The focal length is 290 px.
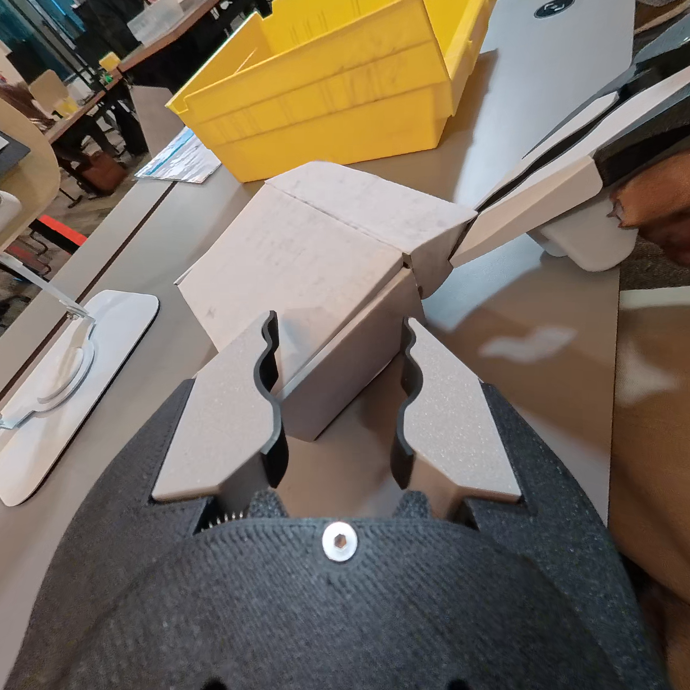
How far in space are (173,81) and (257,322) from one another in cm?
282.4

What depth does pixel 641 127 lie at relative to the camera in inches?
3.92

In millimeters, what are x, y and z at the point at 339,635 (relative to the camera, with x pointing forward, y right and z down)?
(41, -1, 41)

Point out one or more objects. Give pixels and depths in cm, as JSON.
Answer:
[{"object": "pale grey slab", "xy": [560, 93], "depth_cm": 23.7}, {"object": "printed sheet", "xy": [183, 160], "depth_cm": 53.4}, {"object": "yellow bin", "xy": [336, 93], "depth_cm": 24.5}, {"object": "white mailer box", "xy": [298, 254], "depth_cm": 16.6}]

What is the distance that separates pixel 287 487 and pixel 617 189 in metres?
0.215

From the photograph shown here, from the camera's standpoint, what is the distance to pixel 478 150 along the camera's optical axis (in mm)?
242

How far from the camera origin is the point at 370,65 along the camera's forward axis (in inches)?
8.61

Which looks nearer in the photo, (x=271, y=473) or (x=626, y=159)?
(x=271, y=473)

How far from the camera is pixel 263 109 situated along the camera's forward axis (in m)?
0.279

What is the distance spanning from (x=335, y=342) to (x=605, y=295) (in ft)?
0.474

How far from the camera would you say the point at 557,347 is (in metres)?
0.149

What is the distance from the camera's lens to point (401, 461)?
0.075m

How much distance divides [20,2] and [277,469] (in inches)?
262.52

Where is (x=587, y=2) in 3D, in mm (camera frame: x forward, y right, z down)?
(282, 236, -334)

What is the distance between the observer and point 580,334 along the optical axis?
0.485 feet

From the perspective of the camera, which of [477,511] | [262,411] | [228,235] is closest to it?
[477,511]

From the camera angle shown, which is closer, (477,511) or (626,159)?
(477,511)

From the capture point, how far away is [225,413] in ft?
0.262
